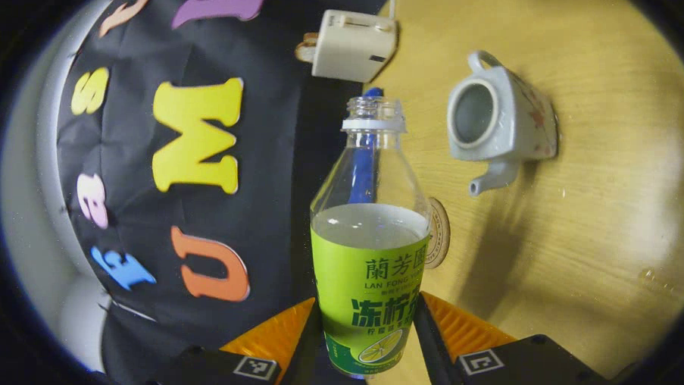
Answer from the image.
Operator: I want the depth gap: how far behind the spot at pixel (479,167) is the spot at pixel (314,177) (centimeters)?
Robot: 39.0 centimetres
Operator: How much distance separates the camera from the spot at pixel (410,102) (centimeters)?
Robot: 33.4 centimetres
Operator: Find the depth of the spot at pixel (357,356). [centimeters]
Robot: 10.9 centimetres
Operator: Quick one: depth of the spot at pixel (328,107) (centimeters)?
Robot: 55.8 centimetres
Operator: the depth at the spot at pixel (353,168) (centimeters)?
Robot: 10.4 centimetres
